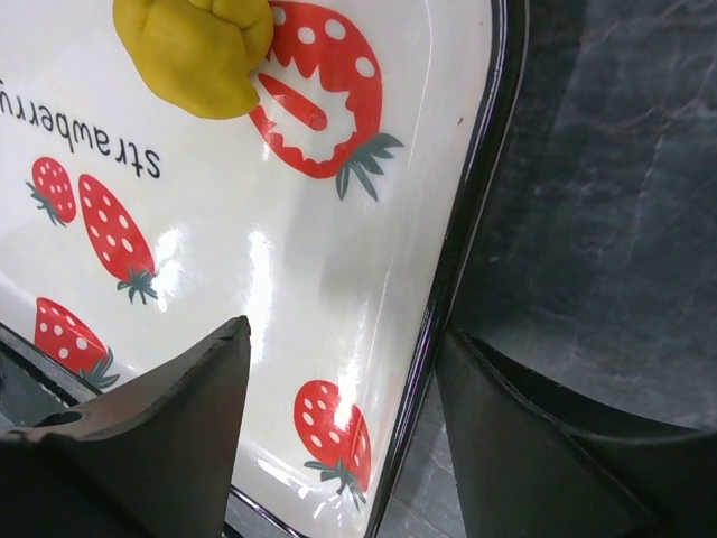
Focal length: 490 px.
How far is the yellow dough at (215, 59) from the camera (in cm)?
13.4
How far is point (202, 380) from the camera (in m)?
0.099
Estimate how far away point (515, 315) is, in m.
0.136
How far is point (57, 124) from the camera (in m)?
0.207
